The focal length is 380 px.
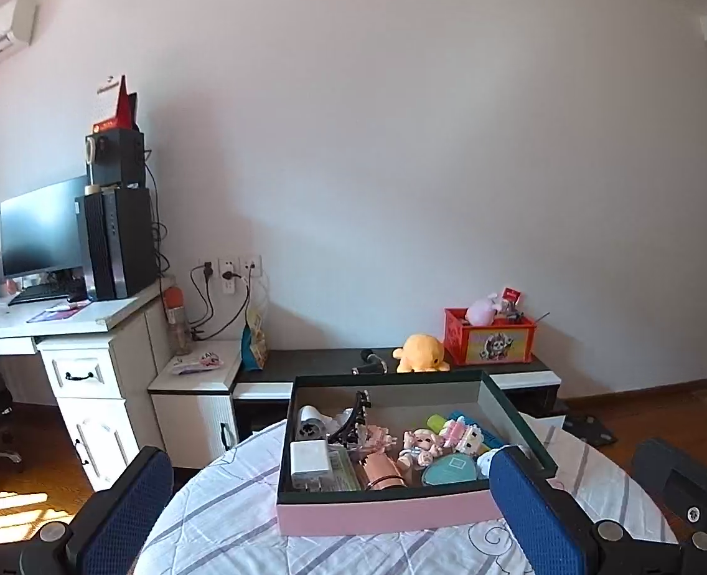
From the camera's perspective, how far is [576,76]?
1376 mm

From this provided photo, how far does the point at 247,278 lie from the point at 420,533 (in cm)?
126.6

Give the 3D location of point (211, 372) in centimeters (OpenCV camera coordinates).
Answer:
(-47.8, 28.1, 120.9)

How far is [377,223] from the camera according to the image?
1.453 metres

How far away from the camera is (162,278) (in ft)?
4.457

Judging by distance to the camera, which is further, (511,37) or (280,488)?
(511,37)

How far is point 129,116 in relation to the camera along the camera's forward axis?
109.6cm

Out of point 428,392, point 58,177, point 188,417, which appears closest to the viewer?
point 428,392

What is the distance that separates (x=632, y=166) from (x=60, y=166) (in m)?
2.666

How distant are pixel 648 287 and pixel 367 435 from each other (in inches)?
78.10

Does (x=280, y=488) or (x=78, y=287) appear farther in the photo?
(x=78, y=287)

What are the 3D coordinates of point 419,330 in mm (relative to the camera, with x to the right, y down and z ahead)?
(273, 173, 1556)

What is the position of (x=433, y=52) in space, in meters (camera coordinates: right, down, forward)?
(0.334, -0.964, 1.328)

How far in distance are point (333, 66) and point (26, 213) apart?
4.506ft

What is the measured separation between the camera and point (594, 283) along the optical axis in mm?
1584

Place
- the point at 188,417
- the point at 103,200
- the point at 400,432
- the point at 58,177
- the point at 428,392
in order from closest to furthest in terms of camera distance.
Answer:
the point at 400,432, the point at 428,392, the point at 103,200, the point at 188,417, the point at 58,177

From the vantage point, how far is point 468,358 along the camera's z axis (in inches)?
54.00

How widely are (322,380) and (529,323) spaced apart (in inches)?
45.05

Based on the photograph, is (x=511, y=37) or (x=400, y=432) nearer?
(x=400, y=432)

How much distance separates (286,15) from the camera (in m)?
1.247

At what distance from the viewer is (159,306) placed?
125.9cm

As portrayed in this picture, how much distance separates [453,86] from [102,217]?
136.9cm

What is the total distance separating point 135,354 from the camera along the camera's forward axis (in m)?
1.069
